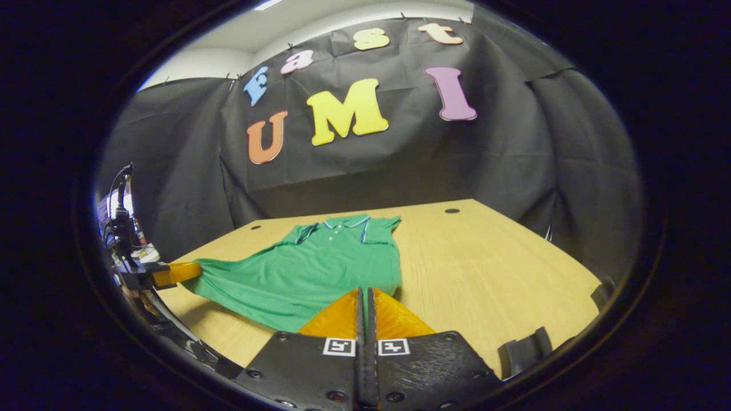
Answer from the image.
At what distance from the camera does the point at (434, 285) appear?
~10.0 inches
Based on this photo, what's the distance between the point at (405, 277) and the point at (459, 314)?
~5.1 inches
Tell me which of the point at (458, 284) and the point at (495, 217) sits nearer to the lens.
the point at (458, 284)
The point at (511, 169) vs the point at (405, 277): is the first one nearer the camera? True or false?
false
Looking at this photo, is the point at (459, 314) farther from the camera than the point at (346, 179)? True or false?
false
